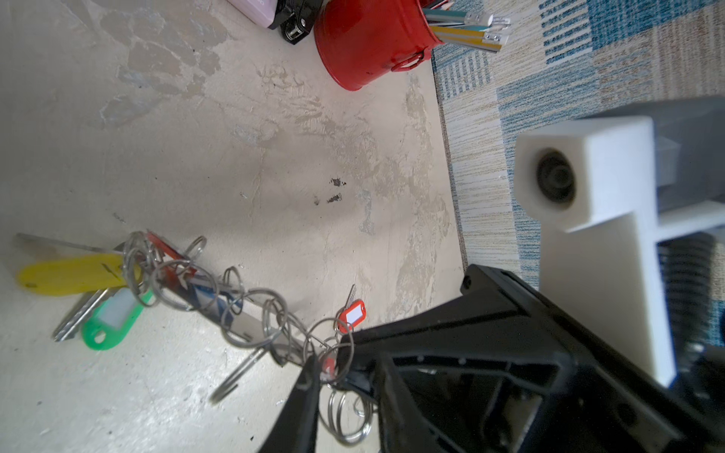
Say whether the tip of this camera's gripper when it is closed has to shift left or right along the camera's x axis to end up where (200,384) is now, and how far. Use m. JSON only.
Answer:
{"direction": "left", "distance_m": 0.100}

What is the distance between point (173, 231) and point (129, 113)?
73mm

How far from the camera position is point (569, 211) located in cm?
8.5

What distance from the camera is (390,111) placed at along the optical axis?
0.394 meters

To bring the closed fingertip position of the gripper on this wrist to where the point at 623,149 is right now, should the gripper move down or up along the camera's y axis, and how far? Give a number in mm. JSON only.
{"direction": "up", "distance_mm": 69}

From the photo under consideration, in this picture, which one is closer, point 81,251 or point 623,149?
point 623,149

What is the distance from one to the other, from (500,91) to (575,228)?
0.553 metres

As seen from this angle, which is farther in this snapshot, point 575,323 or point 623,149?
point 575,323

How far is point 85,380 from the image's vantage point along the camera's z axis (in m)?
0.135

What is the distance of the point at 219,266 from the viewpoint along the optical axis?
0.189 m

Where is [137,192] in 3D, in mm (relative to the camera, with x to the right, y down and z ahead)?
(-130, -15, 157)

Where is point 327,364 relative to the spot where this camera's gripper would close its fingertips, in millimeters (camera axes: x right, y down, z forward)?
(-7, 2, 4)

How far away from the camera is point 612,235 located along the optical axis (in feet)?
0.281

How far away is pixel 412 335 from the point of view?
105mm

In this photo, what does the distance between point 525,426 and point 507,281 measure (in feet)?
0.205

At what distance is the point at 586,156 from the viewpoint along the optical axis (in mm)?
75

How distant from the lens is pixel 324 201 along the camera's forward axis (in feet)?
0.899

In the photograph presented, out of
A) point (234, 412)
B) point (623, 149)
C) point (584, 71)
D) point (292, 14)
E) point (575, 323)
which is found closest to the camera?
point (623, 149)

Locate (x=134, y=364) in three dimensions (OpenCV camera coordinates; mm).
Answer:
(-126, 81, 150)

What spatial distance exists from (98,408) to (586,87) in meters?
0.696

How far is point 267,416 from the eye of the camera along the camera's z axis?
20.7 cm

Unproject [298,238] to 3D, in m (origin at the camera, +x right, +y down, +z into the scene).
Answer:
(-0.047, 0.018, 0.245)

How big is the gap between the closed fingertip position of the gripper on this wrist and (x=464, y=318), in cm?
5.4

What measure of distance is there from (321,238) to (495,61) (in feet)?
1.707

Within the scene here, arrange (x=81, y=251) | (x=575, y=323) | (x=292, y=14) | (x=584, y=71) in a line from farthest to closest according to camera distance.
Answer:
1. (x=584, y=71)
2. (x=292, y=14)
3. (x=81, y=251)
4. (x=575, y=323)

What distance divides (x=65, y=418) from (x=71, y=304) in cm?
5.3

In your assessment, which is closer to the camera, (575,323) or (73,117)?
(575,323)
